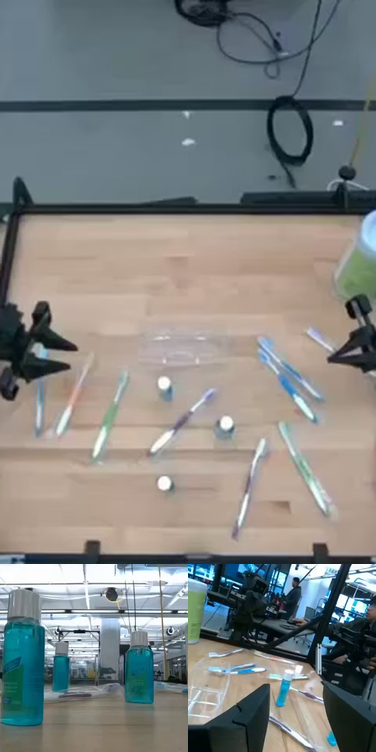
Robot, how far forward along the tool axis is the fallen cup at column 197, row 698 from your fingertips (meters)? 0.210
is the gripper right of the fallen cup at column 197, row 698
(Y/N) Y
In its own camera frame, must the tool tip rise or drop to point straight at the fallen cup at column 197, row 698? down
